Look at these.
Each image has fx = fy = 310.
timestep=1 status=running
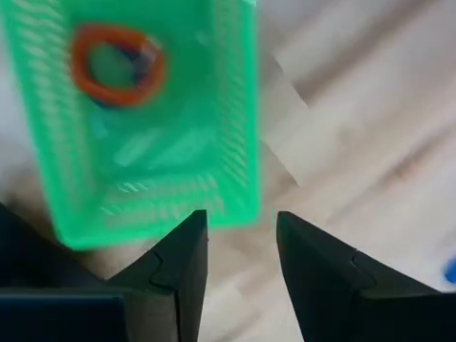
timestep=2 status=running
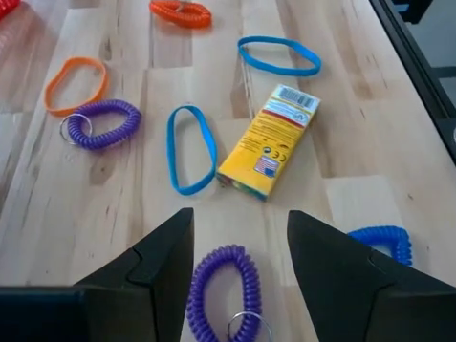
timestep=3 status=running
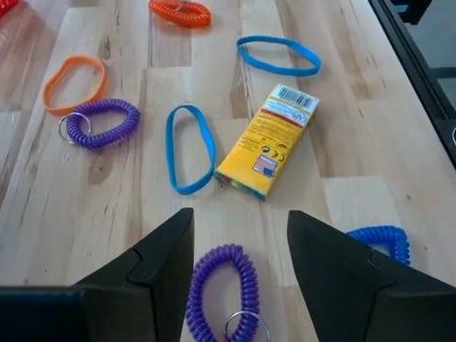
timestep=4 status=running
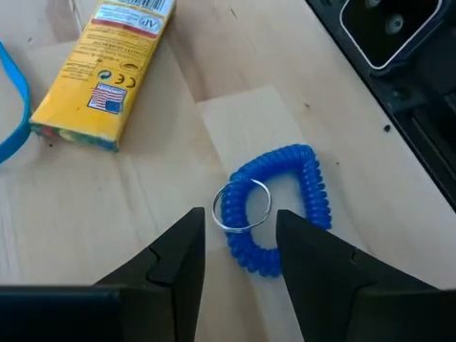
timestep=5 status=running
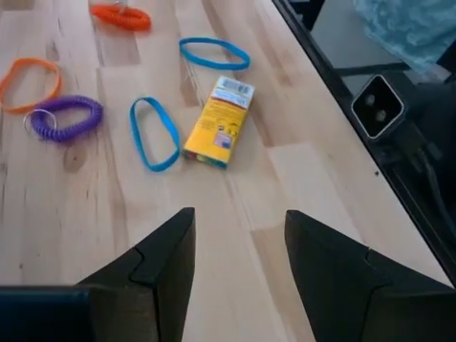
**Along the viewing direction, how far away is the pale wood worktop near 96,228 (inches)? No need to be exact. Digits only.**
8

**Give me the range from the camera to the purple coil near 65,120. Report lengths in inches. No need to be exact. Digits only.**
10

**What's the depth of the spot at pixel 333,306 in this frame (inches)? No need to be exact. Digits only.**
3

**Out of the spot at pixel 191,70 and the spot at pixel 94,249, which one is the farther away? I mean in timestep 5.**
spot at pixel 191,70

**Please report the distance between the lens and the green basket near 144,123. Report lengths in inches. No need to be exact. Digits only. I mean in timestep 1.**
8

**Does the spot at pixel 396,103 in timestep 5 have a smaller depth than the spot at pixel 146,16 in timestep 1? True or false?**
false

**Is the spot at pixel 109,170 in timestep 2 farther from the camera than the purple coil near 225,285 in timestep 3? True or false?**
true

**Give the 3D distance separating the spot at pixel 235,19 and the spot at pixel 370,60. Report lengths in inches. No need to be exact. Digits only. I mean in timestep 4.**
3

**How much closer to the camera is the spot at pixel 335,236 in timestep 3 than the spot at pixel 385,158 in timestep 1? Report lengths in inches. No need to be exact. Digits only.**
7

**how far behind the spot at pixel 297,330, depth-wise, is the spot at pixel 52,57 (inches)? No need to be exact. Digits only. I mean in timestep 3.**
4

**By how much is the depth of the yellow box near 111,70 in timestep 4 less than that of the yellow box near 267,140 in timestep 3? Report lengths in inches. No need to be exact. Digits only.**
3

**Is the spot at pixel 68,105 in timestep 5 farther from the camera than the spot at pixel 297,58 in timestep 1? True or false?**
true

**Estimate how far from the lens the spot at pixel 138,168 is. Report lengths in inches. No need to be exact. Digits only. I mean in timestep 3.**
9

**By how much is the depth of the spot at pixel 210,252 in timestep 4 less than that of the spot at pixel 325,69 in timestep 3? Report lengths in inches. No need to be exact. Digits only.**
6

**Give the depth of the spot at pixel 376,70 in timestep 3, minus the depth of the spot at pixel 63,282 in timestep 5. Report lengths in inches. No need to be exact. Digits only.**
3

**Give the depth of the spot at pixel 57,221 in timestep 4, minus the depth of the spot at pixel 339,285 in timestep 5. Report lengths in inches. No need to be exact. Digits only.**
2

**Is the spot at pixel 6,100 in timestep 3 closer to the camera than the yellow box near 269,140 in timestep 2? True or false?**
false

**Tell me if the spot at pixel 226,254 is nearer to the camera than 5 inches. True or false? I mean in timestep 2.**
false

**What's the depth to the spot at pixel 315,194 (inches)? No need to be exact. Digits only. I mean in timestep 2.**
8

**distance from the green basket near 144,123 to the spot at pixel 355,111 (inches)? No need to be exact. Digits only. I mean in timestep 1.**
6

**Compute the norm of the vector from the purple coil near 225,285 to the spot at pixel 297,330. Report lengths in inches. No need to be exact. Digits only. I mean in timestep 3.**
2

